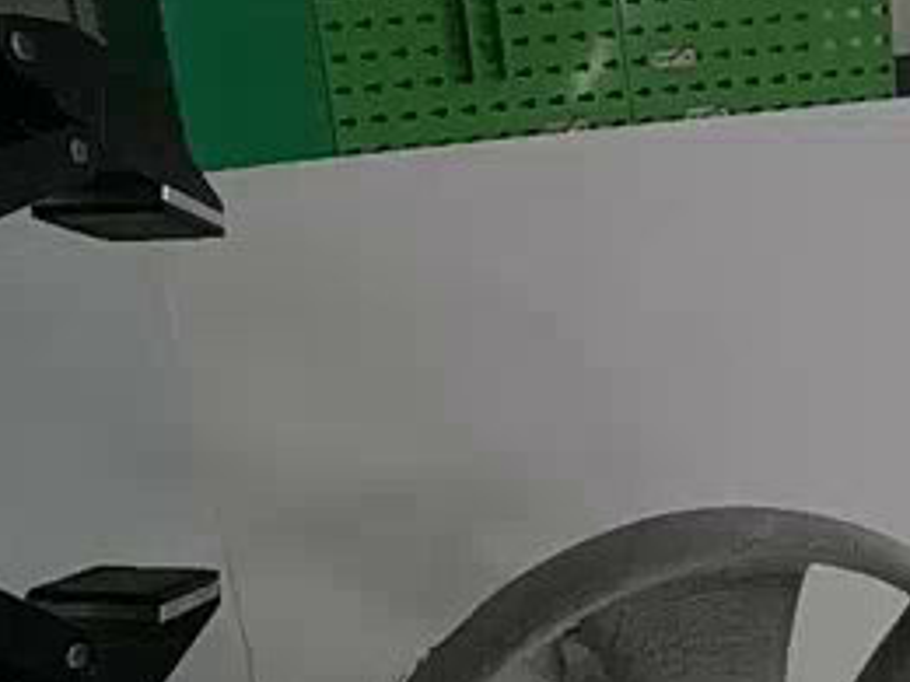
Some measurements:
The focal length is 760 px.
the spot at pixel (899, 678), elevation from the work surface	179 mm.
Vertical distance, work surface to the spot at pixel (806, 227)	0 mm.
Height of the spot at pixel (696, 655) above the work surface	200 mm.
